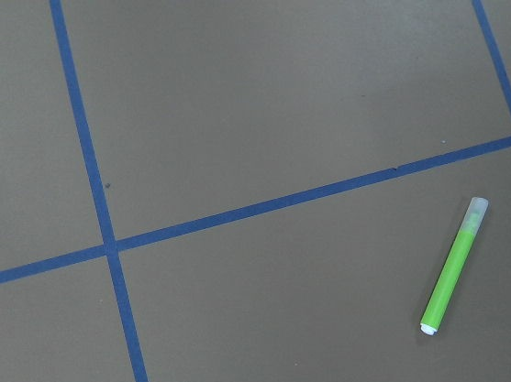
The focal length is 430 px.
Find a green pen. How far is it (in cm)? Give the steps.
Pixel: (431, 321)
Opposite edges: (425, 333), (480, 197)
Size in pixels = sqrt((480 - 425)^2 + (333 - 197)^2) = 147 px
Actual size: about 13.6 cm
Depth = focal length * actual size / size in pixels = 430 * 13.6 / 147 = 39.8 cm
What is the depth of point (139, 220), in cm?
38.3
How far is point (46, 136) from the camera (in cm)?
38.6
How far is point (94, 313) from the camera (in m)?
0.37
